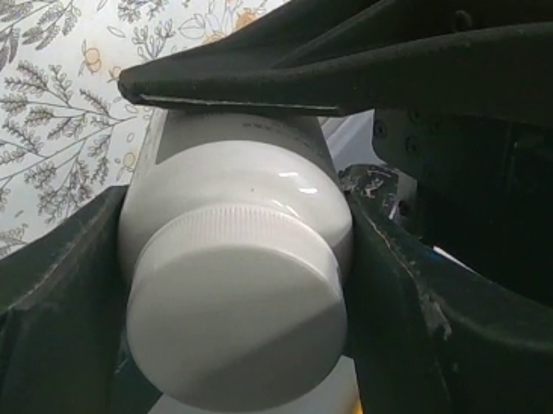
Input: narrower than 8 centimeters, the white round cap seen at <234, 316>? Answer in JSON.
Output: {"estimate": true}
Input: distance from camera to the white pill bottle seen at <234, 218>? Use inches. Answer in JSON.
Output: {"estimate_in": 4.1}
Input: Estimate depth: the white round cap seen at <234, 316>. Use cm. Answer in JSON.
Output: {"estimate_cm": 10.5}
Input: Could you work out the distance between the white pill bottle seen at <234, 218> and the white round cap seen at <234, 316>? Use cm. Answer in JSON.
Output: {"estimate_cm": 1.8}
